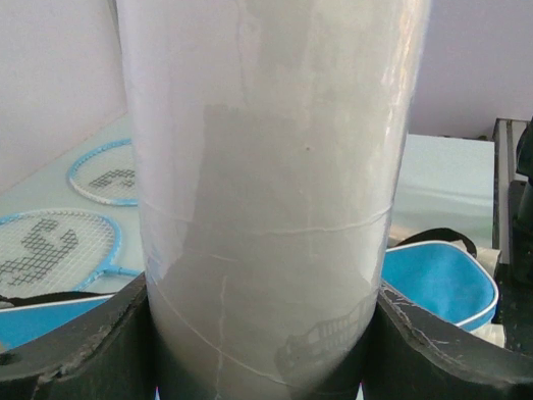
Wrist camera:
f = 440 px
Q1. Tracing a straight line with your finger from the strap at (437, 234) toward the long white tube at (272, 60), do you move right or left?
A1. left

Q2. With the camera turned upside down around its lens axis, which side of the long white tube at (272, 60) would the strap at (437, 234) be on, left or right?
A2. left

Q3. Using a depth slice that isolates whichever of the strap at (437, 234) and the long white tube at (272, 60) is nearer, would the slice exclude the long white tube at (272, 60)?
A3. no

